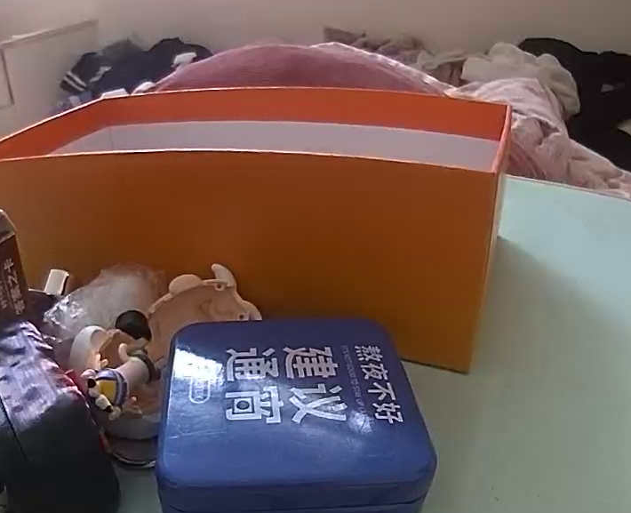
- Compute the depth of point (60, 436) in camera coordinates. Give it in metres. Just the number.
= 0.105
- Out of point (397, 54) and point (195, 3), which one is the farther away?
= point (195, 3)
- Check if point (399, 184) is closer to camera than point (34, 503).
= no
